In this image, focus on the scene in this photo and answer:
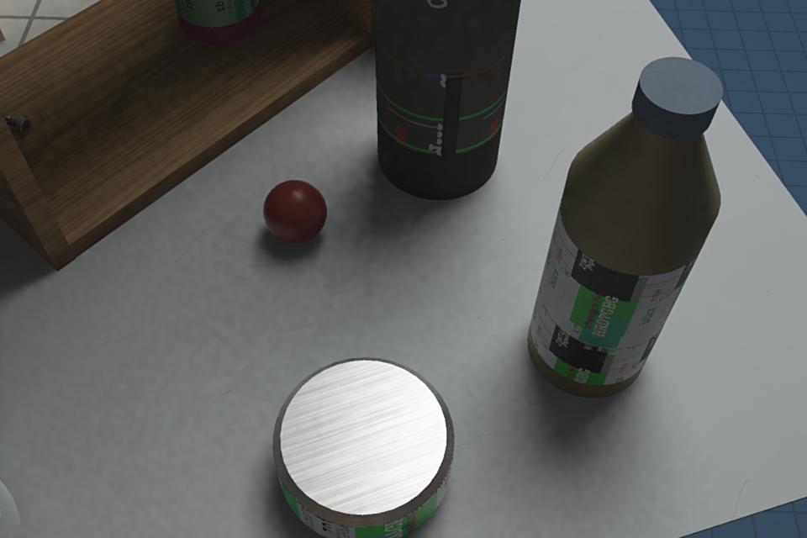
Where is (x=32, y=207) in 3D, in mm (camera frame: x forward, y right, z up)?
(453, -194, 32)

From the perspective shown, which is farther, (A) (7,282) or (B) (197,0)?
(B) (197,0)

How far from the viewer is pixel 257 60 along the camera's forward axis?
22.84 inches

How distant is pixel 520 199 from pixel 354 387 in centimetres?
17.8

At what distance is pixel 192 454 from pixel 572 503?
0.619 feet

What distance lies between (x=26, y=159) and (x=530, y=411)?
33.6 centimetres

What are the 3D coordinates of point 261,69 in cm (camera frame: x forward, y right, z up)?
(57.5, -9.4, 13.2)

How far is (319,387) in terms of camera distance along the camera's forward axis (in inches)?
16.37

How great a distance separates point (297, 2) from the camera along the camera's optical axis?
24.22 inches

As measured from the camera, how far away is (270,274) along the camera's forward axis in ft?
1.626

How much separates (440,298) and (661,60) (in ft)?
0.669

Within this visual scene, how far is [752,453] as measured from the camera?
43.6cm

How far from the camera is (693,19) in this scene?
1.759 m

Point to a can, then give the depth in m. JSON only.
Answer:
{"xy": [364, 449], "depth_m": 0.398}

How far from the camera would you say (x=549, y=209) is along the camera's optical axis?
1.723 ft

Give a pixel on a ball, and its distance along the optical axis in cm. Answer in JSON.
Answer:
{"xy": [294, 211], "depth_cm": 48.1}

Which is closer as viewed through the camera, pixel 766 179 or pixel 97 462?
pixel 97 462

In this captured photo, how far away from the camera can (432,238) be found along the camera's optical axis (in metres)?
0.512

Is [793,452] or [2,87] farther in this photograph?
[2,87]
